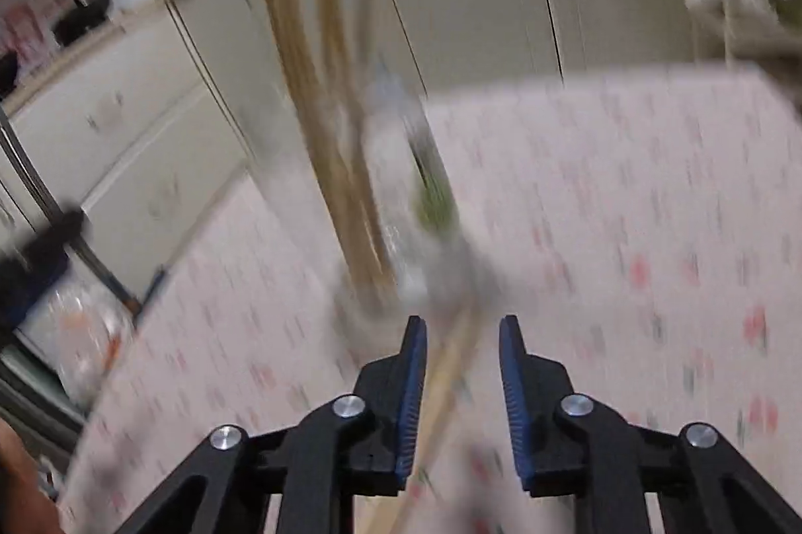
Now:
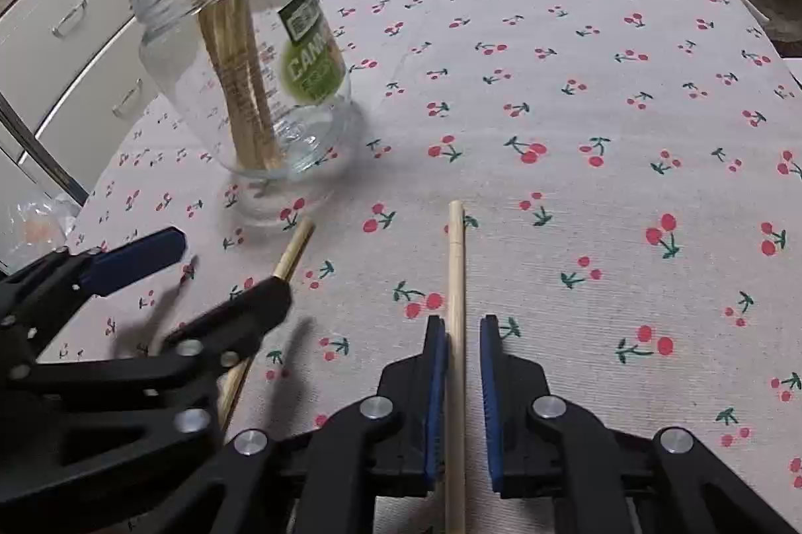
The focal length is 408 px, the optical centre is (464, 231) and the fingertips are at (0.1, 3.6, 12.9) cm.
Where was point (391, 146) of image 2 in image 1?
[503, 274]
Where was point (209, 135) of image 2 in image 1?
[311, 253]
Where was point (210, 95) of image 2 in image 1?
[313, 215]
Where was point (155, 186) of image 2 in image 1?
[236, 297]
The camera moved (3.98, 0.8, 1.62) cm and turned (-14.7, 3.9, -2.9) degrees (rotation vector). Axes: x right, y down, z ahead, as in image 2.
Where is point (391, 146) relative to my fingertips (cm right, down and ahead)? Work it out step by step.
Match in image 1: (503, 274)
Lens distortion: small
Without the rotation = (503, 274) rotated by (14.7, -3.9, 2.9) degrees = (476, 170)
Disparity in x = 476 − 391 = 85 px
Pixels from centre = 476 − 464 = 12 px
Depth = (focal length × move right − pixels from centre × move ahead) ÷ disparity = (408 × 3.98 − 12 × 1.62) ÷ 85 = (1623.84 − 19.44) ÷ 85 = 1604.4 ÷ 85 = 18.9 cm
Right of the camera ≈ -3.5 cm
Down from the camera ≈ -4.0 cm
From the fingertips = (right, down, depth) − fingertips = (-3.5, -4.0, 18.9) − (0.1, 3.6, 12.9) = (-3.6, -7.6, 6.0) cm
Is that point where the fingertips would close? no
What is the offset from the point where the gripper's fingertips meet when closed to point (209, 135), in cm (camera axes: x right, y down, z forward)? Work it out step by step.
Match in image 1: (311, 253)
Lens distortion: too large to triangulate
Depth by eye ≈ 15.1 cm
Right of the camera ≈ -11.2 cm
Down from the camera ≈ -4.2 cm
From the fingertips = (right, down, depth) − fingertips = (-11.2, -4.2, 15.1) − (0.1, 3.6, 12.9) = (-11.3, -7.8, 2.2) cm
Is that point where the fingertips would close? no
